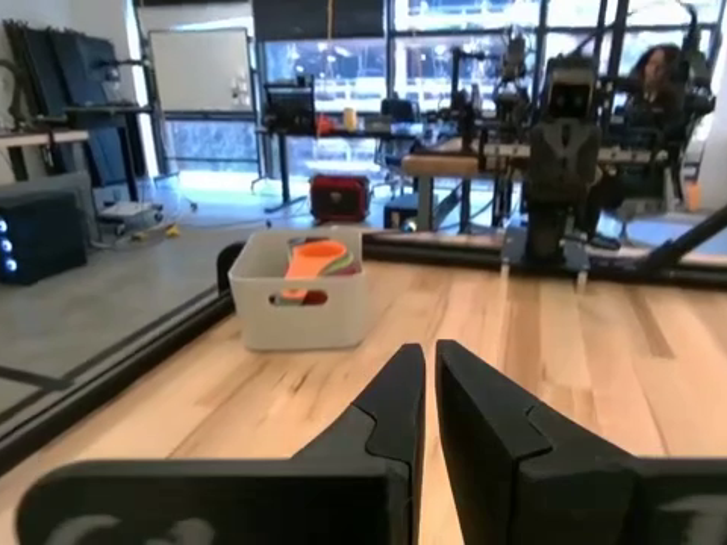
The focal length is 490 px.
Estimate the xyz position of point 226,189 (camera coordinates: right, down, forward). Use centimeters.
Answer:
(-142.1, -85.7, 516.6)

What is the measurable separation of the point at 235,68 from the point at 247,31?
35.4 cm

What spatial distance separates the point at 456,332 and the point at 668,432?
0.23 meters

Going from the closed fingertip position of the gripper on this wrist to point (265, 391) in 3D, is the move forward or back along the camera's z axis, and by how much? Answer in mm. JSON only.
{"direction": "forward", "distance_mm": 330}

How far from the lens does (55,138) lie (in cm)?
330.0

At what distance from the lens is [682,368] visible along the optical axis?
45.7 cm

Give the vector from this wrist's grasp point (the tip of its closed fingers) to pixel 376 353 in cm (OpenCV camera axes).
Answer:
(-0.1, 6.3, 39.2)

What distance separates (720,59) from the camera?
3.60m

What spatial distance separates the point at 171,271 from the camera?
3.22 m

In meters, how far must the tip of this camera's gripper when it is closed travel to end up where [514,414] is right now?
0.04

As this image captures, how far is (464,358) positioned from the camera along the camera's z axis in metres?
0.09

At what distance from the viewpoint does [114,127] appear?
429.1 cm

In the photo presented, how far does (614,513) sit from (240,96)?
514.0cm

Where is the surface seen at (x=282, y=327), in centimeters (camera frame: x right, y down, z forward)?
(-8.1, 5.5, 49.5)

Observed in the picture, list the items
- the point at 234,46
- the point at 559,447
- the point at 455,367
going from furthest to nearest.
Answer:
the point at 234,46 → the point at 455,367 → the point at 559,447

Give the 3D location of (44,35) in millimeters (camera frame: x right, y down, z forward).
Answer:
(-2552, -1899, 4013)

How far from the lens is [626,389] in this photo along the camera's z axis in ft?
1.40

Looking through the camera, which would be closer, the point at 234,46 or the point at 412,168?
the point at 412,168

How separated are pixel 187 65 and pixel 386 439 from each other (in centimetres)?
541.7

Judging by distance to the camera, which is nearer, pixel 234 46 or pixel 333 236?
pixel 333 236

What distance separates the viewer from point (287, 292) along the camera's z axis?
48.3 cm

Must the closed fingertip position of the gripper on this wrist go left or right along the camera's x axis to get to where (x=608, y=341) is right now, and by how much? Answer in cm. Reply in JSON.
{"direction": "right", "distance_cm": 24.8}

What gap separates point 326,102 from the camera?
449.9 cm

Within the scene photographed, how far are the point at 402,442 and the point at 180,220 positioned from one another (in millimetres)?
4570

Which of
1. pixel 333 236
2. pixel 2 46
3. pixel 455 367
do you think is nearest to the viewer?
pixel 455 367

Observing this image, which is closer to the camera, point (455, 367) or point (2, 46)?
point (455, 367)

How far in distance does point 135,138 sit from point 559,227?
15.437 feet
